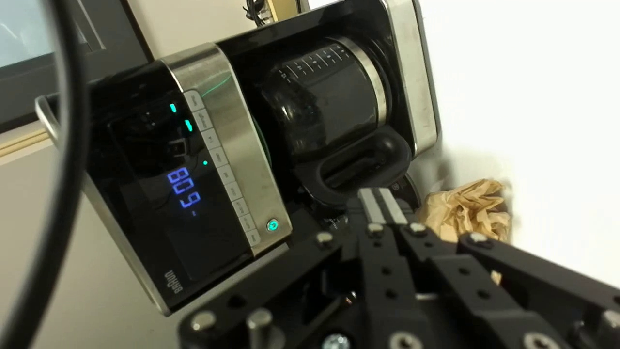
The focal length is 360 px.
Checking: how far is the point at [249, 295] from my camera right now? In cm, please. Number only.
9.4
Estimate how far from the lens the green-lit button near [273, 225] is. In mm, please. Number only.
322
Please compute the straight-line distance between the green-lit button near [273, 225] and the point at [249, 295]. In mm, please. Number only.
229
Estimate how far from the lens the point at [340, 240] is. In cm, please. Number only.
12.3
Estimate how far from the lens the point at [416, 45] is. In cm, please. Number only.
37.5
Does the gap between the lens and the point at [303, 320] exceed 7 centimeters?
yes
